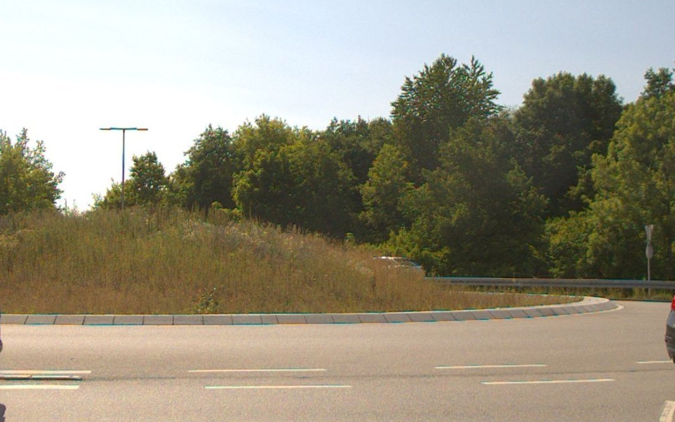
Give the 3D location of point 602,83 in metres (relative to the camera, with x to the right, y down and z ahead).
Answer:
(17.78, -8.18, 70.57)

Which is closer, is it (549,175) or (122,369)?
(122,369)

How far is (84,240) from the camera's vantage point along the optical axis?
2749cm

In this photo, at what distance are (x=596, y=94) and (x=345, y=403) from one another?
63.7 metres

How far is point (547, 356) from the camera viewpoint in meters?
13.4

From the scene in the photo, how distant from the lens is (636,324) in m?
19.0

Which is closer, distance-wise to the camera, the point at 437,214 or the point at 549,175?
the point at 437,214

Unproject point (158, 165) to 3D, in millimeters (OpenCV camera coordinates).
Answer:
(-13694, -3300, 77198)

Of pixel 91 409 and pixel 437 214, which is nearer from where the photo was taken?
pixel 91 409

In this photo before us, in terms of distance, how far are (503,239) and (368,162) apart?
20.4 meters

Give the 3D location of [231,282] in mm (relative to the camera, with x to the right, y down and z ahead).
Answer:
(-2472, 1590, 23743)

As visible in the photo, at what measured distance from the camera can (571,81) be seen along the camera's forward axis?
232ft

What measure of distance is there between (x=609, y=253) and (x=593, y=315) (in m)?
27.9

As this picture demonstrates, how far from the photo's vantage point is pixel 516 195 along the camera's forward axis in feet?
185

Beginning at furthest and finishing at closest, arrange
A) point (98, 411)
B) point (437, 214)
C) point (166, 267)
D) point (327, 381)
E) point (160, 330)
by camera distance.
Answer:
point (437, 214) → point (166, 267) → point (160, 330) → point (327, 381) → point (98, 411)

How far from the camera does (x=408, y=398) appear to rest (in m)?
9.56

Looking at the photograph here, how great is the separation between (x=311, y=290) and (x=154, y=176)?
55686mm

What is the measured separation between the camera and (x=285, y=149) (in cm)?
7818

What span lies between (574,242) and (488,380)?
38811mm

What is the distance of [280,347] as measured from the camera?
13901mm

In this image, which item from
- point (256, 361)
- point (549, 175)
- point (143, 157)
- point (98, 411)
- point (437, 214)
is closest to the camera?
point (98, 411)

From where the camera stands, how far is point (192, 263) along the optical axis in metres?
24.6

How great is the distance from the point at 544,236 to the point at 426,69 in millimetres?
25534
